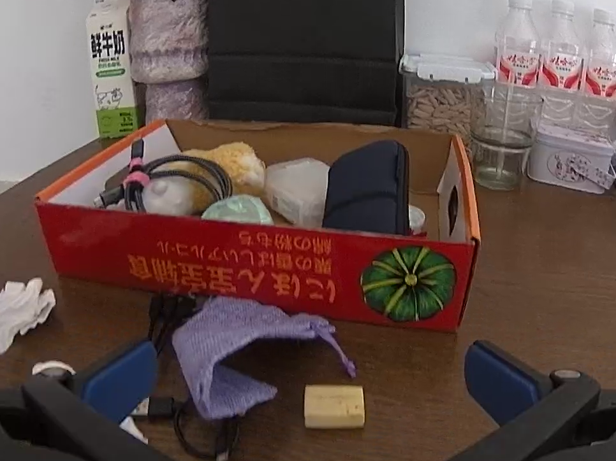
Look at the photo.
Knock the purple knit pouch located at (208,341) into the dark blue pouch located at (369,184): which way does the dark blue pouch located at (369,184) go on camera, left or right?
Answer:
right
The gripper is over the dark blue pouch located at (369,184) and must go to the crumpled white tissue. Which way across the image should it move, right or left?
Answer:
left
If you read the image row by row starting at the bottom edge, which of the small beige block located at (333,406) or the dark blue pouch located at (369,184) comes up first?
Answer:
the small beige block
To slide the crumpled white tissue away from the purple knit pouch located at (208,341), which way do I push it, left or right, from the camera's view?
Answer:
left
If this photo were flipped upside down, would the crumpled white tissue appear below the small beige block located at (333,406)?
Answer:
yes
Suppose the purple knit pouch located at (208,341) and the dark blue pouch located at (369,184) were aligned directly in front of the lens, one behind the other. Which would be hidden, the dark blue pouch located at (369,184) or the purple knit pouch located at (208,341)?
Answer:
the dark blue pouch
